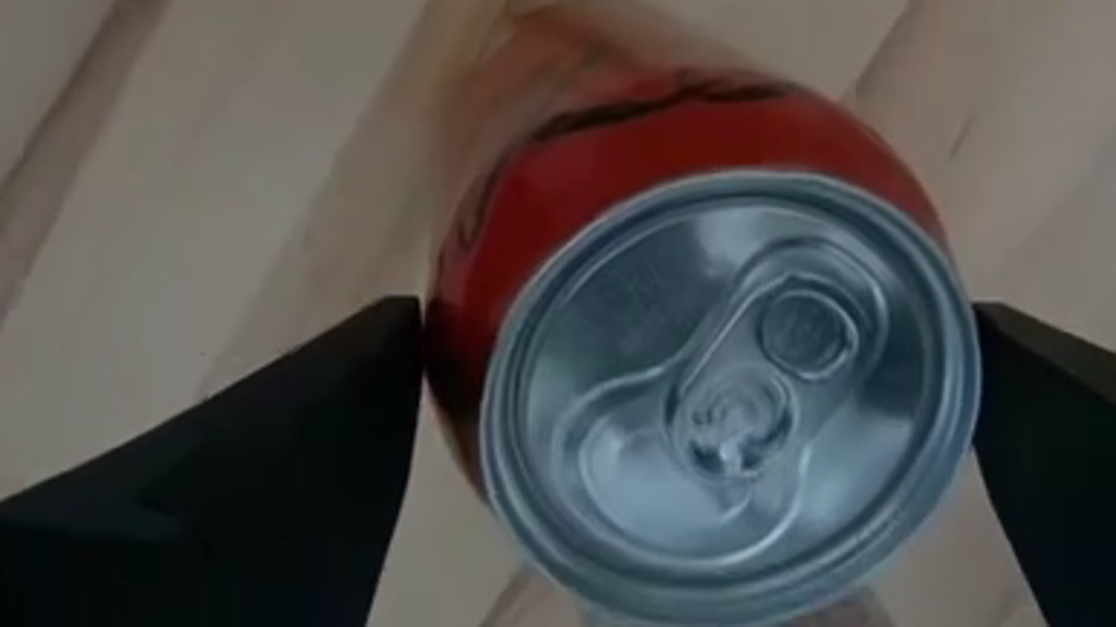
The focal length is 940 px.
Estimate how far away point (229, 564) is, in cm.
5.7
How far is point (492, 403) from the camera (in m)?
0.090
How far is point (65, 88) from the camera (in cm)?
19.0
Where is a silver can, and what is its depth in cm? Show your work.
Pixel: (724, 437)
Edges: (484, 401), (975, 401)
Size in pixels = 975 - 484 = 491 px
True size ≈ 5.1 cm
Depth = focal length * true size / size in pixels = 940 * 5.1 / 491 = 9.8 cm
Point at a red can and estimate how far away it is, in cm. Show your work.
Pixel: (704, 342)
Edges: (558, 579), (802, 90)
Size in pixels = sqrt((802 - 558)^2 + (579 - 90)^2) = 546 px
True size ≈ 5.6 cm
Depth = focal length * true size / size in pixels = 940 * 5.6 / 546 = 9.6 cm
